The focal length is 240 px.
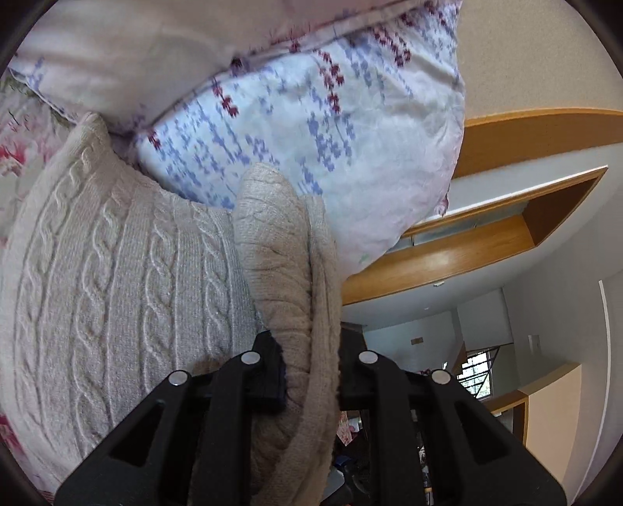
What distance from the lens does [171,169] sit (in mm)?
160

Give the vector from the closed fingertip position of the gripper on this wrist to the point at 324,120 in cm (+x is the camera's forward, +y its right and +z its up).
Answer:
(5.2, 1.2, 15.0)

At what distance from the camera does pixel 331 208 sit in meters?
0.251

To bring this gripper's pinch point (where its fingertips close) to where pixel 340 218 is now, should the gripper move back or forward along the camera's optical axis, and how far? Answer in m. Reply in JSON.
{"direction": "forward", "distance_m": 0.137}

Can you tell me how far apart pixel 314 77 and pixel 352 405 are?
0.691ft

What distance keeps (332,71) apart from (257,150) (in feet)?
0.304

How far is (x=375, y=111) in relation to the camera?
0.646 ft

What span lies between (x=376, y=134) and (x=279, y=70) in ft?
0.385

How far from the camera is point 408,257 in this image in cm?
159.0

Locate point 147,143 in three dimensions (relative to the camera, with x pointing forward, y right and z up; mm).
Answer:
(145, -132, 90)

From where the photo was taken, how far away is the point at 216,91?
0.471ft

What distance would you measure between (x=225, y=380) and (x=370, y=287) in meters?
1.656

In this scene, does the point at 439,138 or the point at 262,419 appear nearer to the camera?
the point at 262,419

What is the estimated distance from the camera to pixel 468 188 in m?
0.506

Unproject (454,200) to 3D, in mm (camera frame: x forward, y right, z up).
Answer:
(558, 395, 150)

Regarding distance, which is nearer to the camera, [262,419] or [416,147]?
[262,419]

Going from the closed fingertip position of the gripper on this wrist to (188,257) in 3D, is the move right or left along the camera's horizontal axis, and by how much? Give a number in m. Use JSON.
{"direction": "left", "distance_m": 0.066}

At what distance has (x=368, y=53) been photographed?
0.152 meters

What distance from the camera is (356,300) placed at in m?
1.667

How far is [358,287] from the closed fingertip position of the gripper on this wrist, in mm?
1605

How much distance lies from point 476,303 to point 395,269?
3.221m

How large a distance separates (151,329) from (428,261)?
5.541 ft

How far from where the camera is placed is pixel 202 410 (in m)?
0.064

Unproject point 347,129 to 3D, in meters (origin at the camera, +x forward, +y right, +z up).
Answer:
(0.199, 0.034, 0.116)

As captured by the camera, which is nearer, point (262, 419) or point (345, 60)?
point (262, 419)

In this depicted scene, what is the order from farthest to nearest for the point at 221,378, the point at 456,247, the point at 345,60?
the point at 456,247 → the point at 345,60 → the point at 221,378

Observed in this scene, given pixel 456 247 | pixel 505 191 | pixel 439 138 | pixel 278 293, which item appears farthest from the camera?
pixel 456 247
